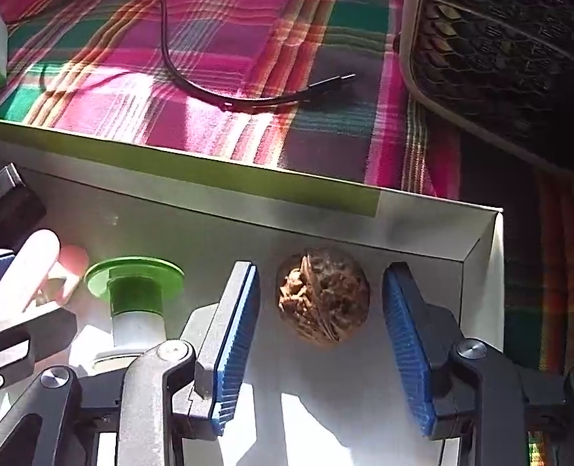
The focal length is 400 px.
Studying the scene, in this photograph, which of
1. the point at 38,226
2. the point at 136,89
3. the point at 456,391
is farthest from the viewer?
the point at 136,89

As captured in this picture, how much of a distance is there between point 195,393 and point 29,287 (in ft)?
0.267

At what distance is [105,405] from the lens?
72 mm

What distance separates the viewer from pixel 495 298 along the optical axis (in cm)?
9.7

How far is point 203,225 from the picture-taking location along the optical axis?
152 millimetres

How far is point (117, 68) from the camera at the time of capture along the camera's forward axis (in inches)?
8.16

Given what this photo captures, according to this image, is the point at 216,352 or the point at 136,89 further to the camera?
the point at 136,89

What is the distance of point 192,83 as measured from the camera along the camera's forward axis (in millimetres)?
190

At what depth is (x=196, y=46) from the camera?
0.698 ft

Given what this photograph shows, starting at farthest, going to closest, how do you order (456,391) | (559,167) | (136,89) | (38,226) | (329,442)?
(136,89)
(38,226)
(559,167)
(329,442)
(456,391)

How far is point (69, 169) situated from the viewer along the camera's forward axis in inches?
6.22

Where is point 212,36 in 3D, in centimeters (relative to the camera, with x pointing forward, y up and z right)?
(21.7, 11.5, -4.6)

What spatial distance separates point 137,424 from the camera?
0.064 meters

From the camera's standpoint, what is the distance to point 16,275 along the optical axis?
120 mm

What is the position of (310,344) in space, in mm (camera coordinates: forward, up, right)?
(128, -37, 7)

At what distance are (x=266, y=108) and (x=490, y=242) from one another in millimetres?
119

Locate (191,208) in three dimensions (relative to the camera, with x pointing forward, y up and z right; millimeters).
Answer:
(152, 9, -37)

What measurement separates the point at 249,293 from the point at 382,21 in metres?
0.193

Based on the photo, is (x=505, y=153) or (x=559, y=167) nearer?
(x=559, y=167)

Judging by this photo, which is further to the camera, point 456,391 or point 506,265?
point 506,265

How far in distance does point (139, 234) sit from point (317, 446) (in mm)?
101

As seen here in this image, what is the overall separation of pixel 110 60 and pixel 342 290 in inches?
7.86

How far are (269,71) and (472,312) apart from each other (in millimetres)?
152
